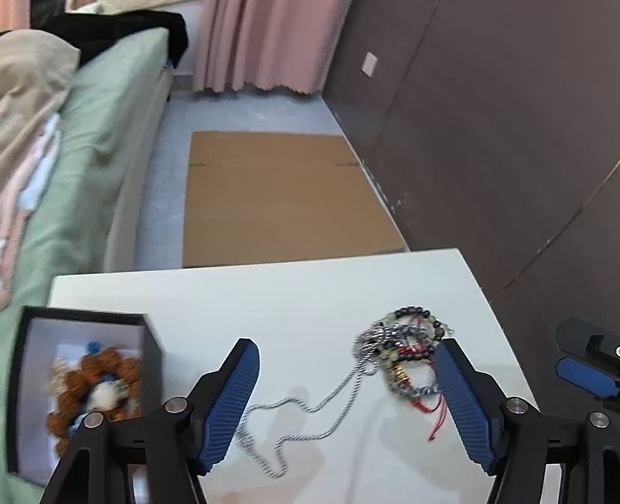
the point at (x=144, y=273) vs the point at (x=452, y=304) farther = The point at (x=452, y=304)
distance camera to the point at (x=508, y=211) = 60.3 cm
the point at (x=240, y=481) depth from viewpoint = 16.3 cm
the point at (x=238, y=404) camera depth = 8.8 cm
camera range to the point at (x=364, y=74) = 116.4 cm
